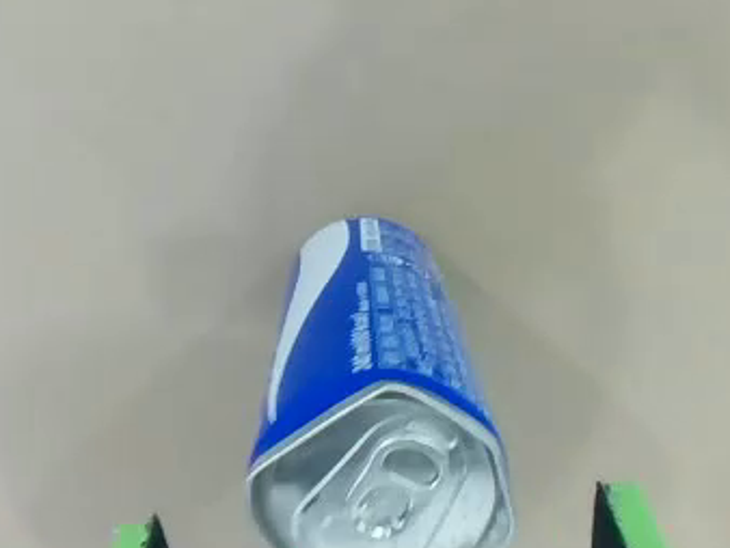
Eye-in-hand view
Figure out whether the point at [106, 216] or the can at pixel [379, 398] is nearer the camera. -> the can at pixel [379, 398]
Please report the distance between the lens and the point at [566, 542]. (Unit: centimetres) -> 30.7 centimetres
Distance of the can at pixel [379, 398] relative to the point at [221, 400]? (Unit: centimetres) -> 15.4 centimetres
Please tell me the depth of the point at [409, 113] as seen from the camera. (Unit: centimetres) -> 25.3 centimetres
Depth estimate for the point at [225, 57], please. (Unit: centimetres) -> 24.5 centimetres
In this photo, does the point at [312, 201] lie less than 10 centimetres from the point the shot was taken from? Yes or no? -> no
